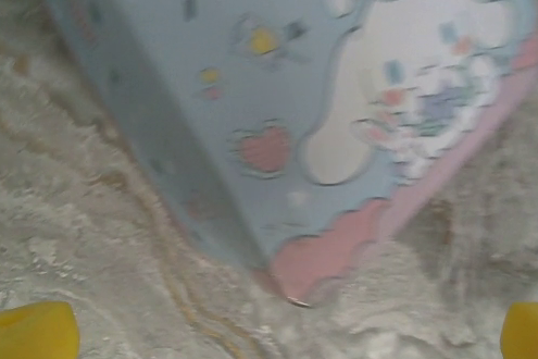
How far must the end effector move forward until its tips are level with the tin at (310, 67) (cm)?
5.2 cm.
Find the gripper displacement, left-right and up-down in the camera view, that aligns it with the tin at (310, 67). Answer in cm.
Right 0.6 cm; up 4.5 cm.
